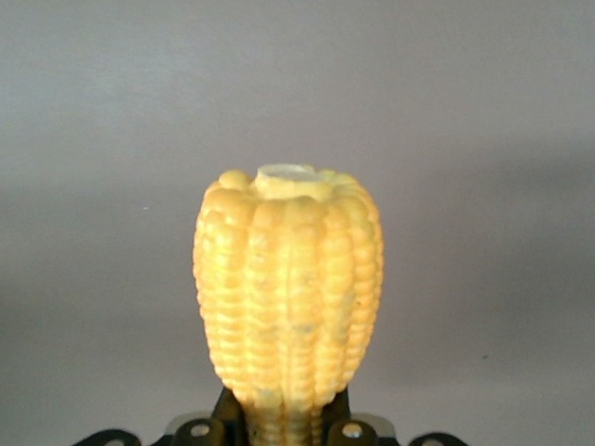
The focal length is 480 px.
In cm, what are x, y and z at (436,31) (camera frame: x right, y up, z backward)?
(8.9, 12.3, -29.9)

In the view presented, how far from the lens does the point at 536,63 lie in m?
0.29

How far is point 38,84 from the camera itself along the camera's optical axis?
356mm

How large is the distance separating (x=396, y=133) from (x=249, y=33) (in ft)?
0.39

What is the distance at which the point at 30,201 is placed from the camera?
14.99 inches

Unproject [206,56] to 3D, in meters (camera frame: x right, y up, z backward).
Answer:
(-0.062, 0.114, -0.329)

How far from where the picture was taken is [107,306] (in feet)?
1.28

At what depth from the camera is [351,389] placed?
372 millimetres

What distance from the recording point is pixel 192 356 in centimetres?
39.0

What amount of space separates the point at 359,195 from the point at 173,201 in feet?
0.86

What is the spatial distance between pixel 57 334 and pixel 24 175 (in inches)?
5.27

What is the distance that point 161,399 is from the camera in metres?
0.41

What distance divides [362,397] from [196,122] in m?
0.24

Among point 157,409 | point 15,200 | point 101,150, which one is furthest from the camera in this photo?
point 157,409

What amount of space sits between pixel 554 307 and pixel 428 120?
161mm

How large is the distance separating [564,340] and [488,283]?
2.78 inches

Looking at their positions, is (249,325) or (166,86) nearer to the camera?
(249,325)

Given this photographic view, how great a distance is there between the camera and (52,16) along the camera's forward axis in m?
0.34

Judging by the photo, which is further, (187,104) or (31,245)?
(31,245)

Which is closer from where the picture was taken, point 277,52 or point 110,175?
point 277,52

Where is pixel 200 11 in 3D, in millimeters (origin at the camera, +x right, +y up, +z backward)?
(-65, 142, -323)

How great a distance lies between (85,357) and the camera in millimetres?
408

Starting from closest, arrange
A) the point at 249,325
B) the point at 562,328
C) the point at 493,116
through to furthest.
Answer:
the point at 249,325 → the point at 493,116 → the point at 562,328
